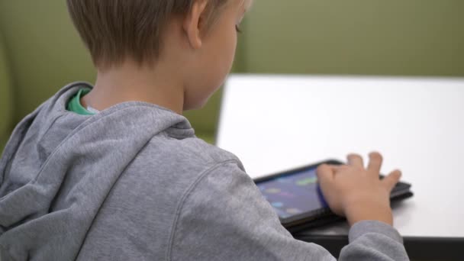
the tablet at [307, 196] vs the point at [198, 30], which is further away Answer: tablet at [307, 196]
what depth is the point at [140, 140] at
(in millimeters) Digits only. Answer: 978
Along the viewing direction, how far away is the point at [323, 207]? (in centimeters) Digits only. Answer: 120.2
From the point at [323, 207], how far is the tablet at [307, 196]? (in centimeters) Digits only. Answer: 4.4
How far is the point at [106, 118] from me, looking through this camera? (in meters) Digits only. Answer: 0.991
